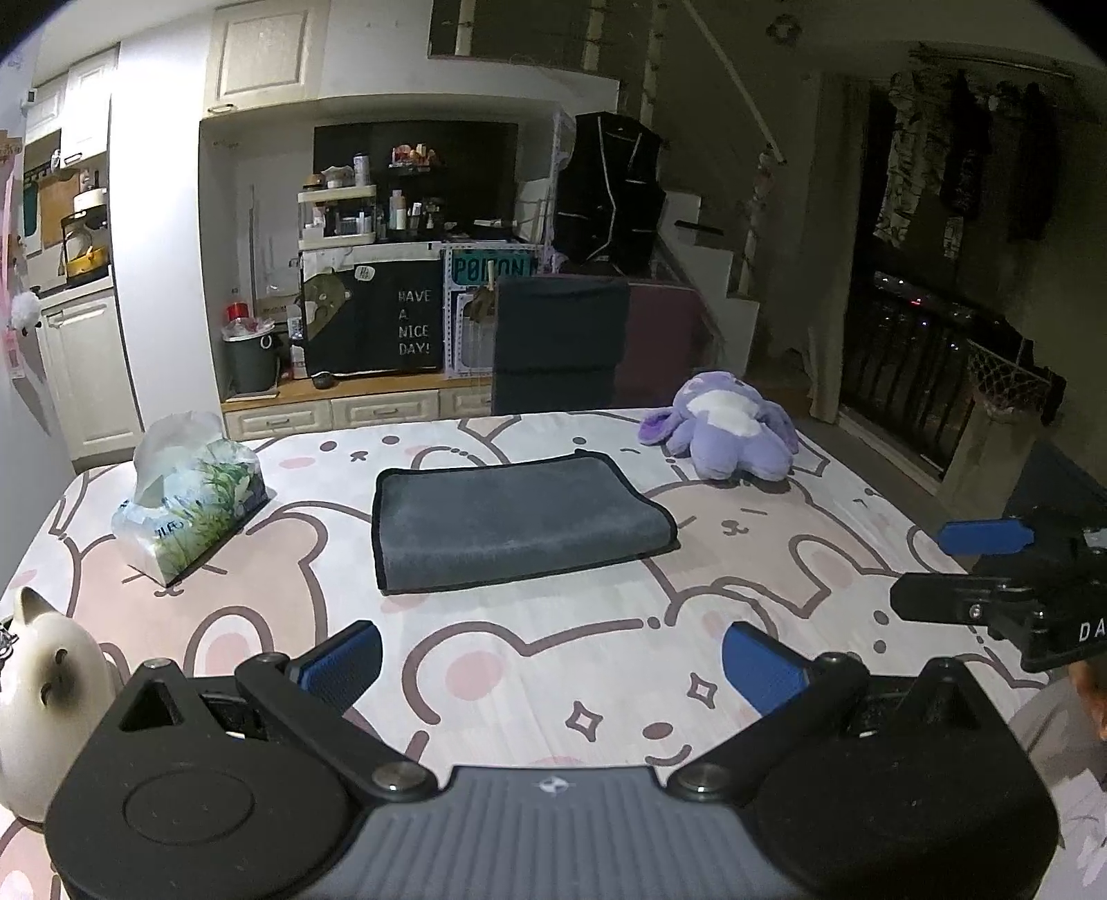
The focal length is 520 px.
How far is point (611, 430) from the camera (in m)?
0.756
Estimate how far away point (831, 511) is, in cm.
62.1
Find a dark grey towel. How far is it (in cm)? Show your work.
Position in the image: (515, 520)
Opposite edges: (371, 535), (662, 506)
Span in the image = √((662 − 371)² + (535 − 506)²) = 292 px
True span ≈ 30.3 cm
Depth = focal length × true span / span in the image = 520 × 30.3 / 292 = 54.0 cm
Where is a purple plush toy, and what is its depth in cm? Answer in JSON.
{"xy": [726, 433], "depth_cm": 64.3}
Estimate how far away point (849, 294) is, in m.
2.626
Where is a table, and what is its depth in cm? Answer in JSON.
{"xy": [830, 554], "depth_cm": 54.3}
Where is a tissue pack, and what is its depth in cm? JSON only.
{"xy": [190, 502], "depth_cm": 42.1}
